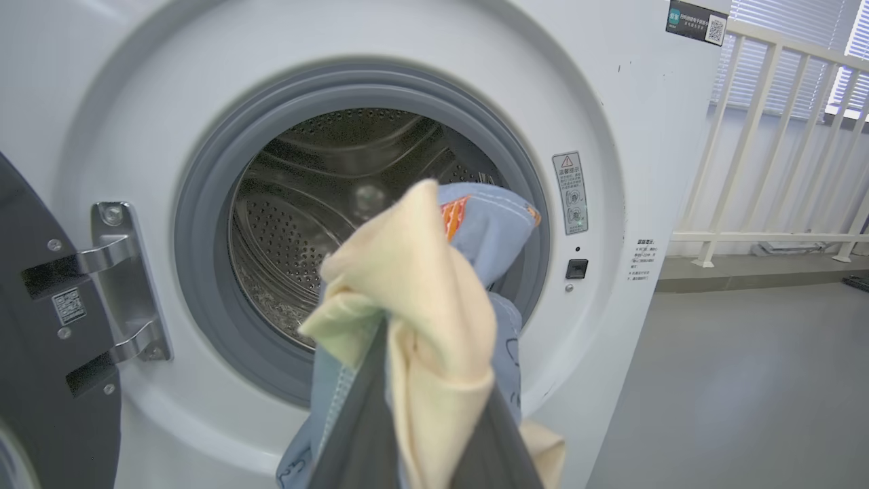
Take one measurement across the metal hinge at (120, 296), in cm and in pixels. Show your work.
Real size ≈ 11.6 cm
Opposite edges: (95, 203), (137, 357)
Size in the image = sqrt((137 - 95)^2 + (357 - 203)^2) = 160 px
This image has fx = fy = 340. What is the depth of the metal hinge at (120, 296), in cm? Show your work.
Distance = focal length * real size / size in the image = 340 * 11.6 / 160 = 24.6 cm
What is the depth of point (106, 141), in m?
0.21
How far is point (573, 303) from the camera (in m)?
0.35
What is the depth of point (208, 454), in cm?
30.1
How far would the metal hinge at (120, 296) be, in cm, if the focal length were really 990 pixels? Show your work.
Distance = focal length * real size / size in the image = 990 * 11.6 / 160 = 71.8 cm
